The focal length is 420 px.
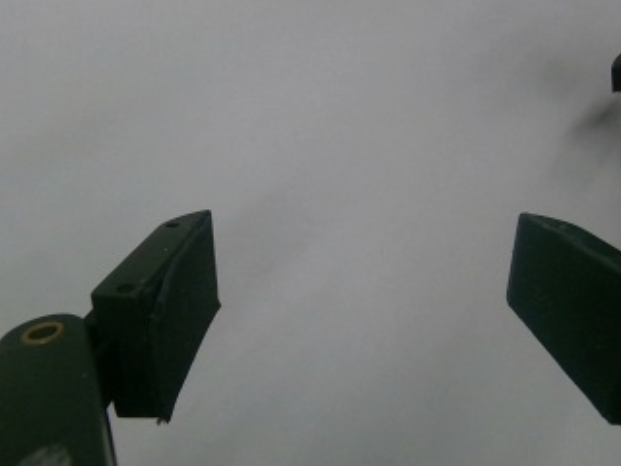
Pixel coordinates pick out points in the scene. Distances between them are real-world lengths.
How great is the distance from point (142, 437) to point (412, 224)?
0.161 m

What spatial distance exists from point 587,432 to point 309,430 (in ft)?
0.459

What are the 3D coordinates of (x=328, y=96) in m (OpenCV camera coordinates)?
(0.011, -0.083, 0.254)

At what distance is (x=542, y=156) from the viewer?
0.278 metres

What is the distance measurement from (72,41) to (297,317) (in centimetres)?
18.9

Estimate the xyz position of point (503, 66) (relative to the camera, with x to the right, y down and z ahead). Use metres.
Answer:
(0.144, -0.124, 0.309)

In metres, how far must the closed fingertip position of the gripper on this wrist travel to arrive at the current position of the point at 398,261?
0.112

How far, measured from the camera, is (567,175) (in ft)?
0.906

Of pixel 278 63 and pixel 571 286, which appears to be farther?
pixel 278 63

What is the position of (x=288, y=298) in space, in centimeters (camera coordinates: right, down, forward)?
(-1.0, 3.0, 19.6)

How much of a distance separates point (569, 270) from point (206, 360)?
0.462ft

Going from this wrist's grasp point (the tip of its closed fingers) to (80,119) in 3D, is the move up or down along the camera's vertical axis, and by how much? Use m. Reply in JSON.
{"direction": "up", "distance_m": 0.058}

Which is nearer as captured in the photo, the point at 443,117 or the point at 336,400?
the point at 336,400

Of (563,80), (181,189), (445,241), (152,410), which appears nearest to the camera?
(152,410)

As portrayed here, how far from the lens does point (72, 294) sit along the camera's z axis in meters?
0.175

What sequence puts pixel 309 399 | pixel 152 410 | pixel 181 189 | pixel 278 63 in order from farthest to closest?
pixel 278 63 → pixel 181 189 → pixel 309 399 → pixel 152 410

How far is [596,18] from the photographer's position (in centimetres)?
36.6

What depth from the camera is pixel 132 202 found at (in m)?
0.197

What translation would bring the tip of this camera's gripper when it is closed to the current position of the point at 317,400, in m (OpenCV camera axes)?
(-0.010, 0.070, 0.068)

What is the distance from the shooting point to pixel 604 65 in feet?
1.116

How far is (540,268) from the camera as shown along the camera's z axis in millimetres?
92

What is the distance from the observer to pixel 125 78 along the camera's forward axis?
0.225m

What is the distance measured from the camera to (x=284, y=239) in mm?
207

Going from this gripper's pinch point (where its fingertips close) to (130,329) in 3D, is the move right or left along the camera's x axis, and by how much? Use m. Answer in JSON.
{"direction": "left", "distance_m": 0.041}

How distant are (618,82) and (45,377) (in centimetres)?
34.2

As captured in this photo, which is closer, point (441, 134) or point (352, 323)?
point (352, 323)

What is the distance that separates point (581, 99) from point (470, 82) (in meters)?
0.097
